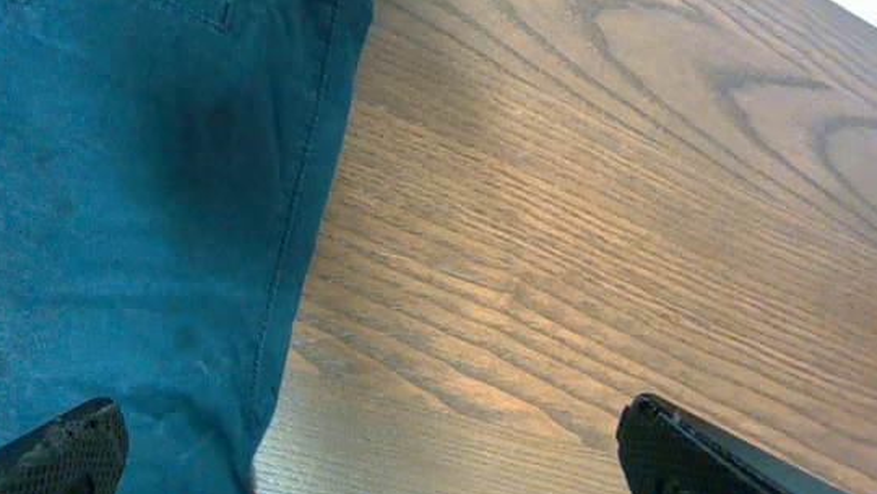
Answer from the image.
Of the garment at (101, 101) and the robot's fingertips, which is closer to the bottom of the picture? The robot's fingertips.
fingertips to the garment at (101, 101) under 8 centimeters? No.
